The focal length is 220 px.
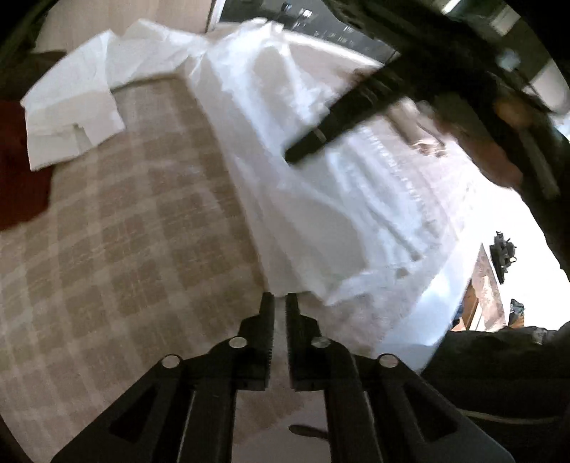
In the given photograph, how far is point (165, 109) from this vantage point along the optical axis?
172 millimetres

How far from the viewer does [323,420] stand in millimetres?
118

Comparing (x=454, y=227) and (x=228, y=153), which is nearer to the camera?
(x=228, y=153)

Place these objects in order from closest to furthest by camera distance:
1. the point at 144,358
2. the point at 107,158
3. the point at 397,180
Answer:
1. the point at 144,358
2. the point at 107,158
3. the point at 397,180

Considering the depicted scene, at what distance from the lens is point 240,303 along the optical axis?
134 mm

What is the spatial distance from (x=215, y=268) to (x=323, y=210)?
90mm

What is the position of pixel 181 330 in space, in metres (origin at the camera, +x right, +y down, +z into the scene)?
(-0.063, 0.056, 0.114)

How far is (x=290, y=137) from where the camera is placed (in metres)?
0.189

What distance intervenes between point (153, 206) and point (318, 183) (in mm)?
132

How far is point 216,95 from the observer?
0.173m

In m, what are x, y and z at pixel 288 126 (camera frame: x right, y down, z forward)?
(0.004, -0.110, 0.196)

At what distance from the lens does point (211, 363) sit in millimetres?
61

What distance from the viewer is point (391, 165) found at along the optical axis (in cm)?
26.4

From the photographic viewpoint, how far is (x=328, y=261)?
15.1 centimetres

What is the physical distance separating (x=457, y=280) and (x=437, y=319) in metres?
0.093

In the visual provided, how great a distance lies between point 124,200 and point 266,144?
0.122 meters

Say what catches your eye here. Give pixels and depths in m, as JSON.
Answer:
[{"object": "white long-sleeved shirt", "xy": [321, 185], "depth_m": 0.178}]

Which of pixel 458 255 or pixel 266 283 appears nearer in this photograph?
pixel 266 283
